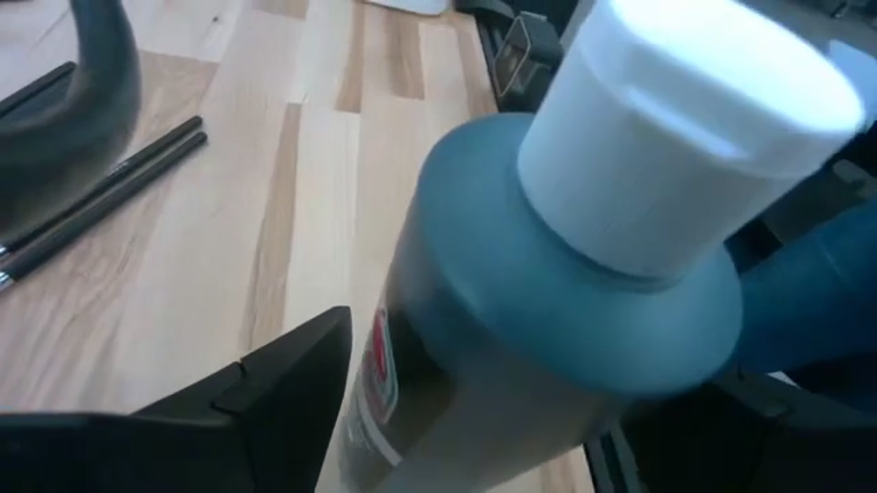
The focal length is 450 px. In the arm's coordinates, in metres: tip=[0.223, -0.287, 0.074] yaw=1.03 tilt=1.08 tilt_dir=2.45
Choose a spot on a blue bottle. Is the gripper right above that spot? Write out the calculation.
Blue bottle: pixel (632, 306)
Going straight down, the gripper lands at: (406, 438)
Error right in the picture ~ 0.000 m
Error up in the picture ~ -0.027 m (as if seen from straight overhead; perspective puts the point's pixel above the landing spot)
Picture right, in the arm's axes = (cos(yaw), sin(yaw)) = (cos(1.03), sin(1.03)) = (0.515, 0.857)
Picture up, in the arm's axes = (-sin(yaw), cos(yaw)) = (-0.857, 0.515)
Move = error right * picture right + error up * picture up = 0.000 * (0.515, 0.857) + (-0.027) * (-0.857, 0.515) = (0.023, -0.014) m
New position = tip + move = (0.223, -0.287) + (0.023, -0.014) = (0.246, -0.301) m
Distance to move = sqrt(0.023**2 + (-0.014)**2) = 0.027 m
Lined up (within 0.02 m)? 0.027 >= 0.02, so no
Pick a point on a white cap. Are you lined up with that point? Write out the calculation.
White cap: pixel (692, 151)
Going straight down, the gripper lands at: (406, 438)
Error right in the picture ~ -0.005 m (as if seen from straight overhead; perspective puts the point's pixel right of the landing spot)
Error up in the picture ~ -0.022 m (as if seen from straight overhead; perspective puts the point's pixel above the landing spot)
Picture right, in the arm's axes = (cos(yaw), sin(yaw)) = (cos(1.03), sin(1.03)) = (0.515, 0.857)
Picture up, in the arm's axes = (-sin(yaw), cos(yaw)) = (-0.857, 0.515)
Move = error right * picture right + error up * picture up = -0.005 * (0.515, 0.857) + (-0.022) * (-0.857, 0.515) = (0.016, -0.016) m
New position = tip + move = (0.223, -0.287) + (0.016, -0.016) = (0.239, -0.303) m
Distance to move = sqrt(0.016**2 + (-0.016)**2) = 0.023 m
Lined up (within 0.02 m)? 0.023 >= 0.02, so no
